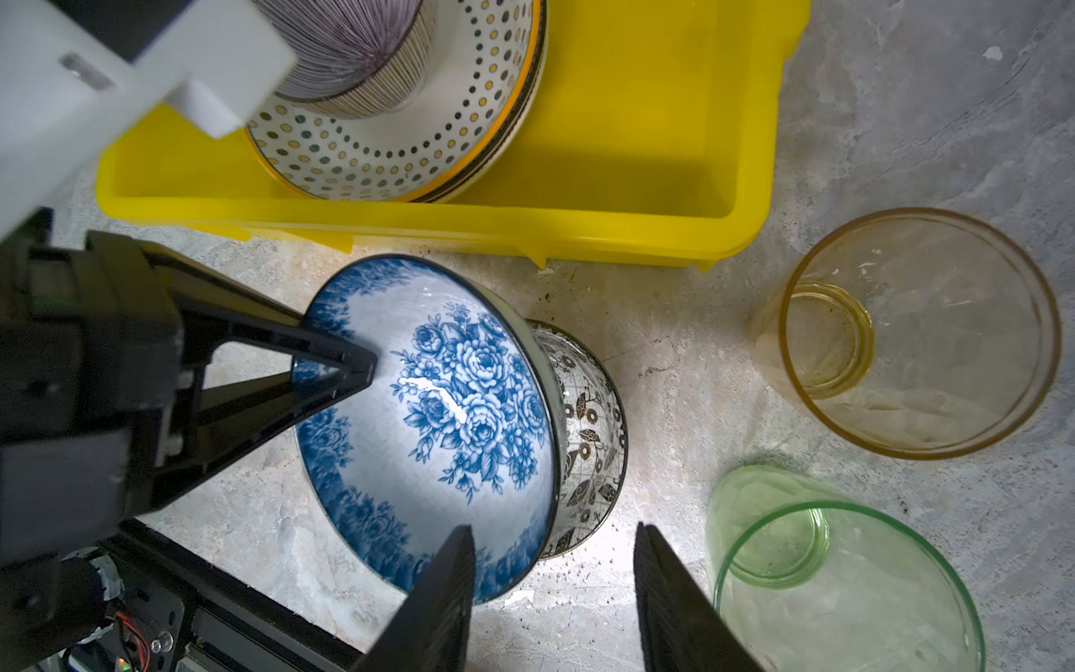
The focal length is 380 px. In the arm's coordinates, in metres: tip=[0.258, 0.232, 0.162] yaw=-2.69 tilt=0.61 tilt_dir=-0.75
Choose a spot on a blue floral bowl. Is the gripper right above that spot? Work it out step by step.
Blue floral bowl: at (443, 407)
Going straight down, the gripper lands at: (600, 450)
Gap right in the image ≈ -0.068 m
Gap up in the image ≈ 0.024 m
Image right, in the arm's axes = (cos(yaw), sin(yaw)) = (cos(-2.69), sin(-2.69)) = (-0.900, -0.436)
Image up, in the arm's axes = (-sin(yaw), cos(yaw)) = (0.436, -0.900)
Move = gap right * image right + gap up * image up = -0.068 * (-0.900, -0.436) + 0.024 * (0.436, -0.900) = (0.072, 0.008) m
Target = tip + move = (0.258, 0.232) + (0.072, 0.008) = (0.330, 0.240) m
Distance to move = sqrt(0.072^2 + 0.008^2) = 0.072 m
Lined up (within 0.02 m)? 0.072 >= 0.02, so no
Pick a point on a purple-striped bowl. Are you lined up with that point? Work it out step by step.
Purple-striped bowl: at (349, 52)
Going straight down, the gripper lands at: (600, 450)
Gap right in the image ≈ -0.129 m
Gap up in the image ≈ 0.205 m
Image right, in the arm's axes = (cos(yaw), sin(yaw)) = (cos(-2.69), sin(-2.69)) = (-0.900, -0.436)
Image up, in the arm's axes = (-sin(yaw), cos(yaw)) = (0.436, -0.900)
Move = gap right * image right + gap up * image up = -0.129 * (-0.900, -0.436) + 0.205 * (0.436, -0.900) = (0.205, -0.128) m
Target = tip + move = (0.258, 0.232) + (0.205, -0.128) = (0.463, 0.104) m
Distance to move = sqrt(0.205^2 + (-0.128)^2) = 0.242 m
Lined up (within 0.02 m)? 0.242 >= 0.02, so no
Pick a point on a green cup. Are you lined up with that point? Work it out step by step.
Green cup: at (815, 570)
Going straight down, the gripper lands at: (600, 450)
Gap right in the image ≈ 0.113 m
Gap up in the image ≈ -0.063 m
Image right, in the arm's axes = (cos(yaw), sin(yaw)) = (cos(-2.69), sin(-2.69)) = (-0.900, -0.436)
Image up, in the arm's axes = (-sin(yaw), cos(yaw)) = (0.436, -0.900)
Move = gap right * image right + gap up * image up = 0.113 * (-0.900, -0.436) + (-0.063) * (0.436, -0.900) = (-0.129, 0.007) m
Target = tip + move = (0.258, 0.232) + (-0.129, 0.007) = (0.129, 0.239) m
Distance to move = sqrt((-0.129)^2 + 0.007^2) = 0.129 m
Lined up (within 0.02 m)? 0.129 >= 0.02, so no
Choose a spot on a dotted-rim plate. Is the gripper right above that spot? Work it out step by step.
Dotted-rim plate: at (407, 157)
Going straight down, the gripper lands at: (600, 450)
Gap right in the image ≈ -0.122 m
Gap up in the image ≈ 0.170 m
Image right, in the arm's axes = (cos(yaw), sin(yaw)) = (cos(-2.69), sin(-2.69)) = (-0.900, -0.436)
Image up, in the arm's axes = (-sin(yaw), cos(yaw)) = (0.436, -0.900)
Move = gap right * image right + gap up * image up = -0.122 * (-0.900, -0.436) + 0.170 * (0.436, -0.900) = (0.184, -0.100) m
Target = tip + move = (0.258, 0.232) + (0.184, -0.100) = (0.442, 0.132) m
Distance to move = sqrt(0.184^2 + (-0.100)^2) = 0.209 m
Lined up (within 0.02 m)? 0.209 >= 0.02, so no
